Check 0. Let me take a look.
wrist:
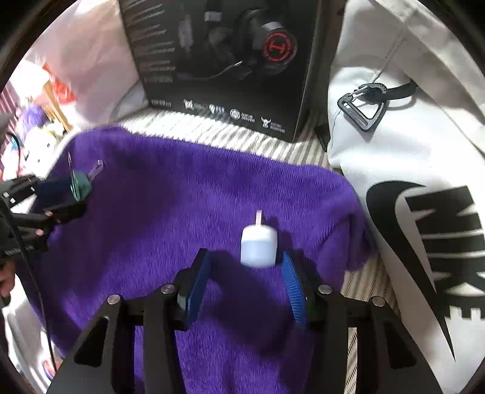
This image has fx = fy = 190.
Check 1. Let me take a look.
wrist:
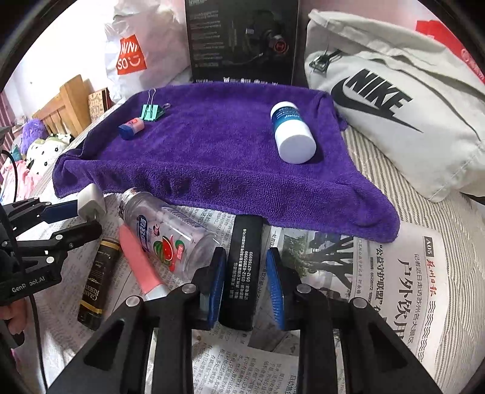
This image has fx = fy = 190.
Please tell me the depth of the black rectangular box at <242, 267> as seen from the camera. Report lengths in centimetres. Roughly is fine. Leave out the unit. 11
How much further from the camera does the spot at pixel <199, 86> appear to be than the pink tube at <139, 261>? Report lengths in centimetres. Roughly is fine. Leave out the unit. 14
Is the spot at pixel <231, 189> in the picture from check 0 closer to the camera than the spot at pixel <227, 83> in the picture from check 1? yes
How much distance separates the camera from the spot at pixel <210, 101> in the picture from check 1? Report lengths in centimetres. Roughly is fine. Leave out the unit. 26
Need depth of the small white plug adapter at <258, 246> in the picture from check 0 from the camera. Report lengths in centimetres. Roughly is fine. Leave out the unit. 11
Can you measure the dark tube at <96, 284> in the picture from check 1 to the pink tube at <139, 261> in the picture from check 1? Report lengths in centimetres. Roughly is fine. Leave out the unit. 5
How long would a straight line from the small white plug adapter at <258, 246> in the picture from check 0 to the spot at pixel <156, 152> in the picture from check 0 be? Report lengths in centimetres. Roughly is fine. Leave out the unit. 11
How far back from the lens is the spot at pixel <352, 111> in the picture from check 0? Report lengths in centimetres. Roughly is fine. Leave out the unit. 10
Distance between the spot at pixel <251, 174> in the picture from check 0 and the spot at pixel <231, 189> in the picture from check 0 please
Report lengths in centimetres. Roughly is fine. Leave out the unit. 2
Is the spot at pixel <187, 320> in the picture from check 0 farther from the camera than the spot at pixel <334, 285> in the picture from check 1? no
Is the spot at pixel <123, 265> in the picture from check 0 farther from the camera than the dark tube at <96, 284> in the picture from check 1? yes
